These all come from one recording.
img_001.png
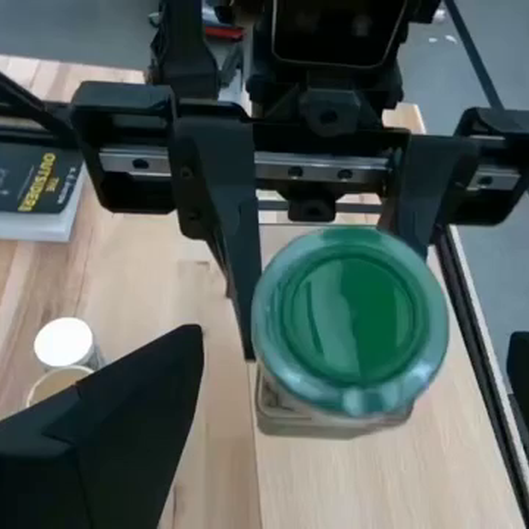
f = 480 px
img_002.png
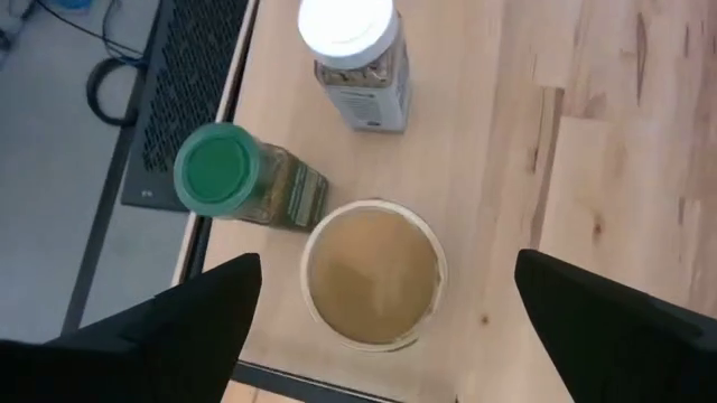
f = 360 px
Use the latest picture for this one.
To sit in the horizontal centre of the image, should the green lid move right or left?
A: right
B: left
A
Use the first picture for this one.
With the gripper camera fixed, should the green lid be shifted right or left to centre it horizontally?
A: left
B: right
A
